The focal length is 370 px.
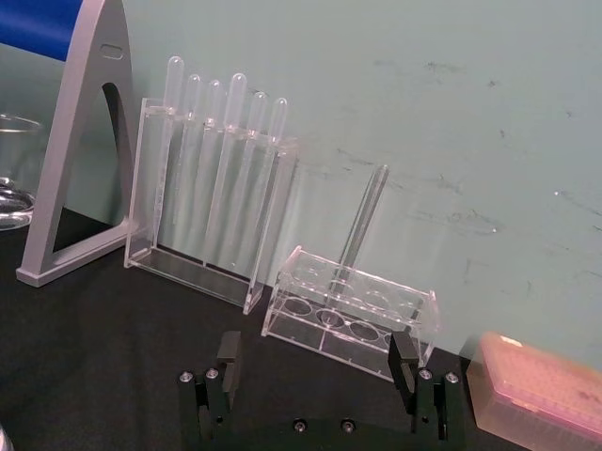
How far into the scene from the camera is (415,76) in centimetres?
35.1

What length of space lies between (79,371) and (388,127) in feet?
1.12

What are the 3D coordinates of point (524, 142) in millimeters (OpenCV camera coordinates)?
(210, -78, 342)

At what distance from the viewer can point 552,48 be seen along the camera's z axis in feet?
1.04

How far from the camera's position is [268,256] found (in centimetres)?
43.0

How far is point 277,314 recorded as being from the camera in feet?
1.30

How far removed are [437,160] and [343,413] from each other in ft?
0.82

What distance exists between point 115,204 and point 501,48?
475 millimetres

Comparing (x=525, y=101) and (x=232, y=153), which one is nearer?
(x=525, y=101)

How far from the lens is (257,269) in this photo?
0.38 metres

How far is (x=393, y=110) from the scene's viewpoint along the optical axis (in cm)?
36.5

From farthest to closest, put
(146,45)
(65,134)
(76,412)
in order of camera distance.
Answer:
(146,45), (65,134), (76,412)

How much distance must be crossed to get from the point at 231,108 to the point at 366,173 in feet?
0.49

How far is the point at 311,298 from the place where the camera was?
0.43m

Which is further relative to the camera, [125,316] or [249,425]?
[125,316]

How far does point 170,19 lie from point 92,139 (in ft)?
0.60

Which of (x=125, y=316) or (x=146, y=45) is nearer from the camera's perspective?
(x=125, y=316)

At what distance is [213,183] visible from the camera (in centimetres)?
43.7

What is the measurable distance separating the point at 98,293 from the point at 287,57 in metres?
0.30

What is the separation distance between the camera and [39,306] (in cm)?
32.4

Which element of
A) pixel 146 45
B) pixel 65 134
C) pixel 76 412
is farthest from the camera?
pixel 146 45

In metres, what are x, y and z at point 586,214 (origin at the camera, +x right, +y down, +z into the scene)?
(0.271, -0.010, 0.345)

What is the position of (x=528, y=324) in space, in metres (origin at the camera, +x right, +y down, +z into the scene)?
(0.243, 0.105, 0.388)
